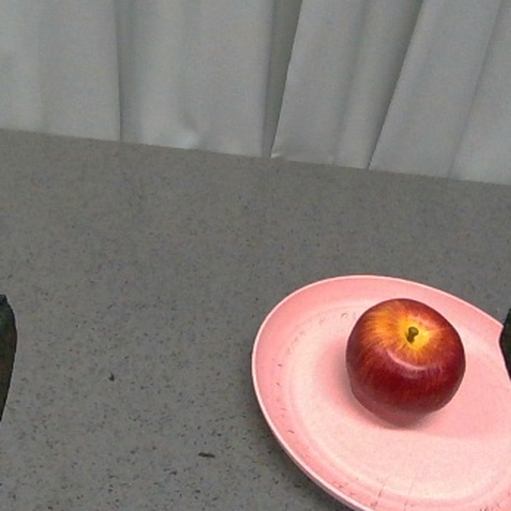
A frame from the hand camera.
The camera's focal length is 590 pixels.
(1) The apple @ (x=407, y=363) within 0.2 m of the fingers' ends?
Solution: No.
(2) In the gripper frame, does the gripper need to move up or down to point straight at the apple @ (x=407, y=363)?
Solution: Down.
